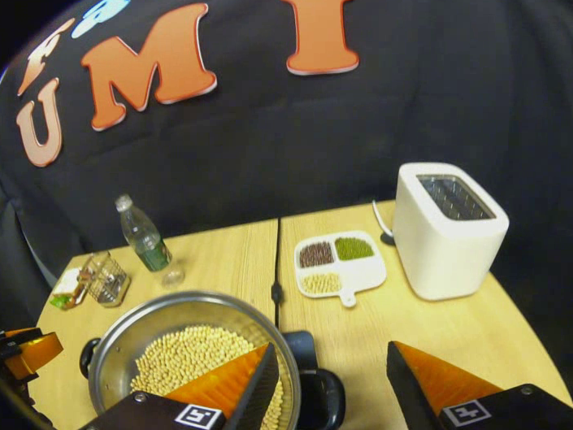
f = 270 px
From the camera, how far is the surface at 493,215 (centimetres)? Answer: approx. 27.2 centimeters
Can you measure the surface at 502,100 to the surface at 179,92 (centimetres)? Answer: approx. 78.9 centimeters
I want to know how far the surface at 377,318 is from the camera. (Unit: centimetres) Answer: approx. 33.9 centimeters
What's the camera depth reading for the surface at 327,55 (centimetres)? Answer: approx. 47.1 centimeters
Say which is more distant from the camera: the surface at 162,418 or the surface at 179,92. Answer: the surface at 179,92
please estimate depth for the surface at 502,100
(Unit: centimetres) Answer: approx. 47.5 centimeters
